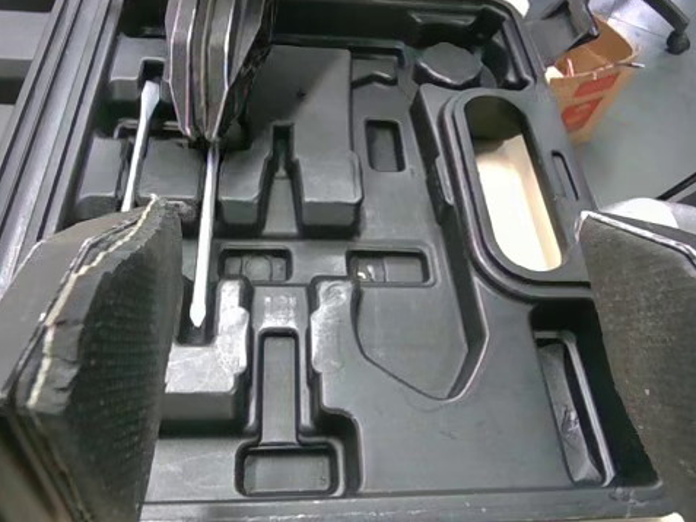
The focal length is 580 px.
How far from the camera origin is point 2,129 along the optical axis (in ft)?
0.623

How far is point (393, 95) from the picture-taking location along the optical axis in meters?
0.245

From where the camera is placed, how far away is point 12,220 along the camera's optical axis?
168 mm

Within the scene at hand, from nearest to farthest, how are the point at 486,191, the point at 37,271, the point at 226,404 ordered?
the point at 37,271, the point at 226,404, the point at 486,191

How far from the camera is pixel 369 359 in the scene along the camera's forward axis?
16.7 centimetres

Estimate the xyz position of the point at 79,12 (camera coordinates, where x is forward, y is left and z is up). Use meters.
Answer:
(0.220, 0.104, 0.096)

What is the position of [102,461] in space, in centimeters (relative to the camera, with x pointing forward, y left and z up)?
(6.3, 2.7, -2.2)

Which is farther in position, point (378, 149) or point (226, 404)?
point (378, 149)

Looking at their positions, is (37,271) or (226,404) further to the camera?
(226,404)

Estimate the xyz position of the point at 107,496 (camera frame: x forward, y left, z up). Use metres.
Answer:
(0.065, 0.028, -0.027)

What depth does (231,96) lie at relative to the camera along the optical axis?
17.8 centimetres

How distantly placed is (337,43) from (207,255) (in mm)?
129

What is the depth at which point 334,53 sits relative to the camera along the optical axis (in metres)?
0.241

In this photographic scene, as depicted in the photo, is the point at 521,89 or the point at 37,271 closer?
the point at 37,271

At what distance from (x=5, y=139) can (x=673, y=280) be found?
191 millimetres

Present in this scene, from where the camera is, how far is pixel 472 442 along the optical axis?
0.154 meters

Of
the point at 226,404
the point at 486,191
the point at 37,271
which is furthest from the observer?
the point at 486,191

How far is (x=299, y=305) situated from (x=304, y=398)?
30mm

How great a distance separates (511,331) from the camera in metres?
0.177

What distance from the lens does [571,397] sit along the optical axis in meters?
0.181

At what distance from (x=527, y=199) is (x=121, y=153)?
147mm

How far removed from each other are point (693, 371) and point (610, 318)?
2.1cm

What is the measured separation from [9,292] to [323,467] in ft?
0.373
